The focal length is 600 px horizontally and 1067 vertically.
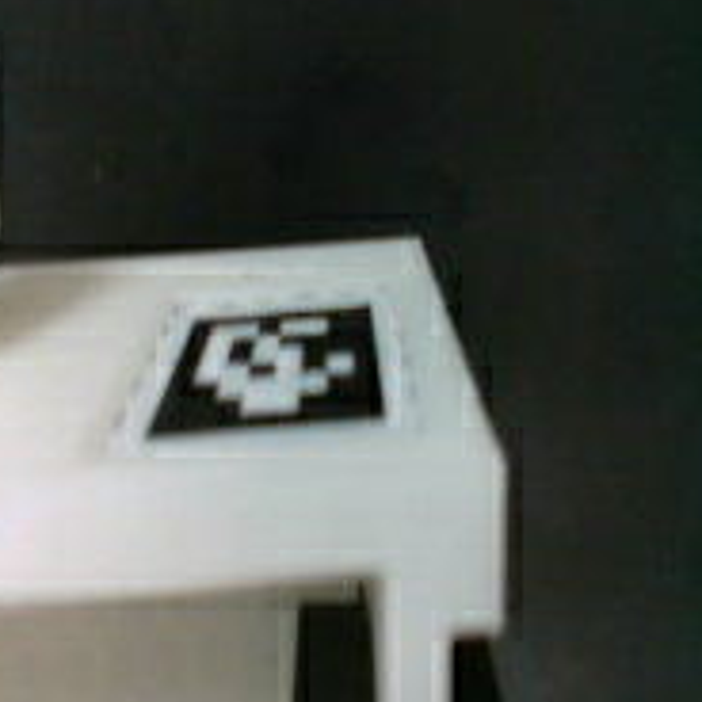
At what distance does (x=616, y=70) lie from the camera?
0.125m

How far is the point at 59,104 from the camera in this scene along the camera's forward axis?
0.126 meters

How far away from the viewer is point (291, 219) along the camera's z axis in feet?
0.429

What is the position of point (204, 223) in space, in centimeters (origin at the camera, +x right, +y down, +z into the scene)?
(-3.2, -1.6, 13.1)

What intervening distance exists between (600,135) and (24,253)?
0.125 metres

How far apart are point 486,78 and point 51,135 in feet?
0.302

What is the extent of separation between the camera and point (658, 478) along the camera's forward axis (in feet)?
0.467

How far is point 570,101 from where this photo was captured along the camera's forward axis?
12.6cm

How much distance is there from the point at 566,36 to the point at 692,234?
3.8cm

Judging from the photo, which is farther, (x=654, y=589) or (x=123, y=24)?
(x=654, y=589)

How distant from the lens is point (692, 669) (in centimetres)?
15.2

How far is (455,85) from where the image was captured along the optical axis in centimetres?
12.6

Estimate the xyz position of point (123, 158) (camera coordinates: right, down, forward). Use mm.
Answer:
(-49, -23, 128)

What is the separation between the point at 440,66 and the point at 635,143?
0.042 metres

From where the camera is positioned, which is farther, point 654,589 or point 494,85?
point 654,589

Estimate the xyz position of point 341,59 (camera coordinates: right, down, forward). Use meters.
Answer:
(-0.002, -0.034, 0.125)

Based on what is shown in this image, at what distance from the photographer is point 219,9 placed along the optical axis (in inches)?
4.84

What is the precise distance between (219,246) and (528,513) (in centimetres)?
8.0

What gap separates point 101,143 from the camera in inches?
5.03

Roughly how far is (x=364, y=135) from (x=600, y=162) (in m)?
0.051
